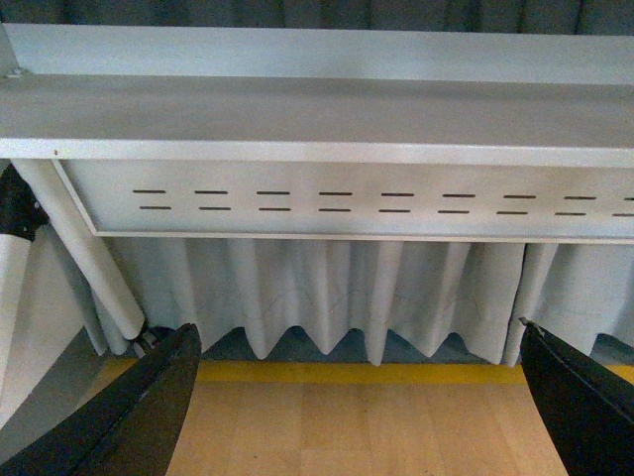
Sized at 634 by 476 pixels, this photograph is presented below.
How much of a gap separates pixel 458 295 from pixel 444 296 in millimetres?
66

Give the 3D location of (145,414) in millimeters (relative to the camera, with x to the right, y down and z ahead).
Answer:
(-32, 32, 74)

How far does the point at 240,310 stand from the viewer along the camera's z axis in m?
0.806

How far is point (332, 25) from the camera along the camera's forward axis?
53.5cm

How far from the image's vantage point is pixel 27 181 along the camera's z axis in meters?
0.462

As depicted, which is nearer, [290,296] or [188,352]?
[188,352]

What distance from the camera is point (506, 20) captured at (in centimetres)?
54.3

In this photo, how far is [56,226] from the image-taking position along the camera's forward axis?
1.687 feet

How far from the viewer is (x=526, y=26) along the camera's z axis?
1.789ft

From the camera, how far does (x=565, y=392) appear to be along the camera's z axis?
0.082 meters

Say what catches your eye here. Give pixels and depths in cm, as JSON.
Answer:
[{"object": "slanted table leg", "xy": [85, 248], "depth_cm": 55.1}, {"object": "curtain", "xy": [328, 298], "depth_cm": 76.3}]

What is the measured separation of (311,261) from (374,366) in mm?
275

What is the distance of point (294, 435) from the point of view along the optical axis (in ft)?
2.288

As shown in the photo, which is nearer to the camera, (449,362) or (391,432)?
(391,432)

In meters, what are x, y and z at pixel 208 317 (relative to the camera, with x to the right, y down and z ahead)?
(-0.220, 0.151, 0.805)

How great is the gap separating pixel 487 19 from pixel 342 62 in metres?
0.210

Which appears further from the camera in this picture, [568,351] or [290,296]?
[290,296]

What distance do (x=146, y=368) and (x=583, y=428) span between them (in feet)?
0.288
